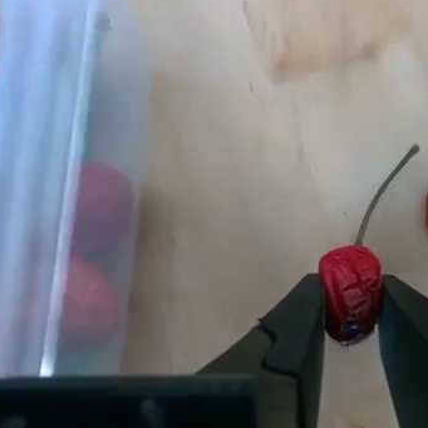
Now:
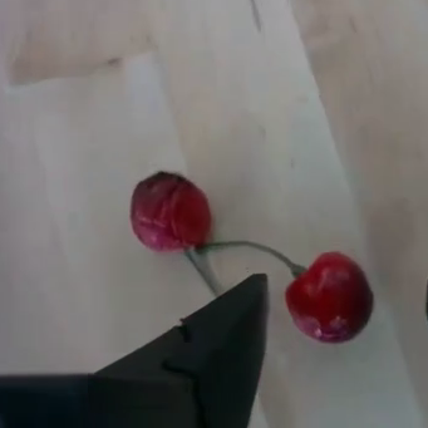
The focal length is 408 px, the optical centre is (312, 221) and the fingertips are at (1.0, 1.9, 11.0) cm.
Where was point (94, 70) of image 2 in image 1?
[353, 61]
